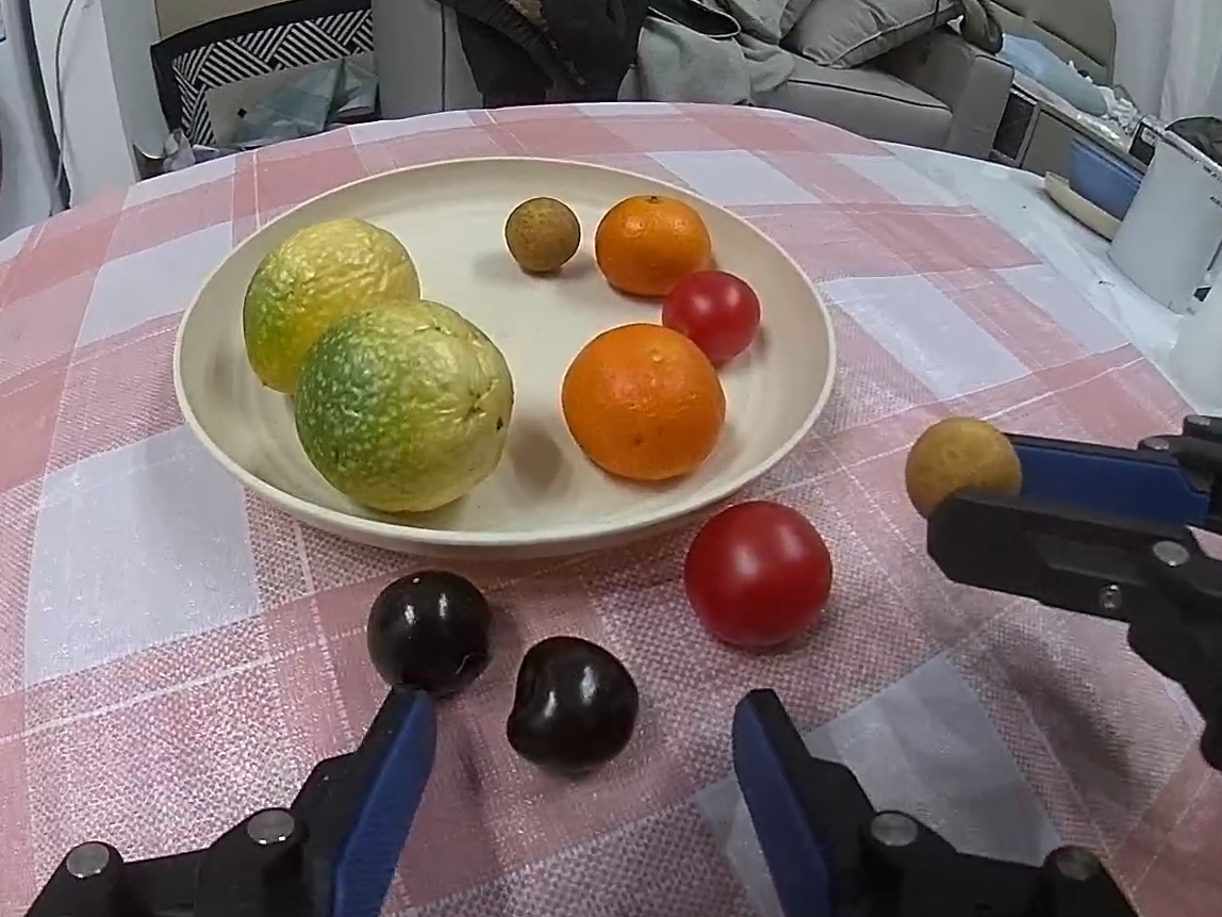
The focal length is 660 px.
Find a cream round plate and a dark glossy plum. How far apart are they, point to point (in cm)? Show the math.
Cream round plate: at (772, 459), depth ≈ 13.9 cm
Dark glossy plum: at (572, 701), depth ≈ 11.1 cm
Gap across the image ≈ 6.2 cm
Depth gap = 13.9 - 11.1 = 2.8 cm
Total distance = √(gap across the image² + depth gap²) = √(6.2² + 2.8²) = 6.8 cm
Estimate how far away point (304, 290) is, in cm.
14.3
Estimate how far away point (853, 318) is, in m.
0.232
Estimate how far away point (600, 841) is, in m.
0.114
